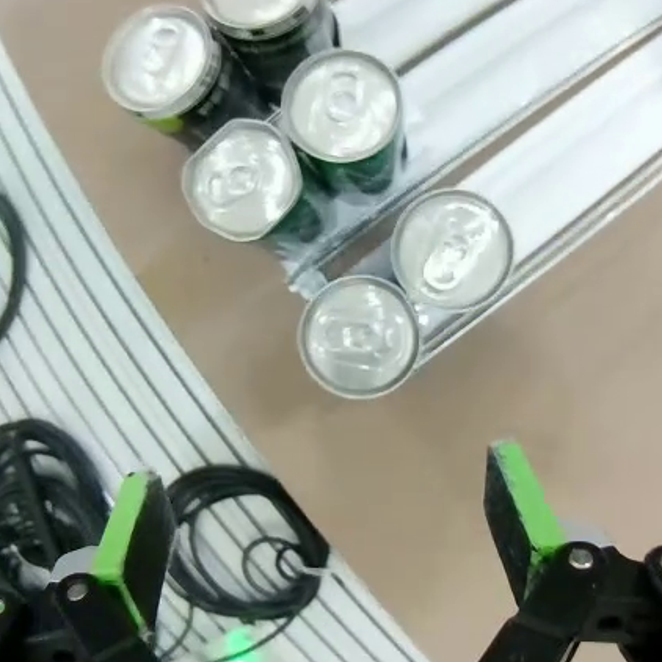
What's the actual width across the can near (360, 334)? Round it.
Answer:
A gripper closing on the can near (360, 334) needs an opening of about 0.05 m.
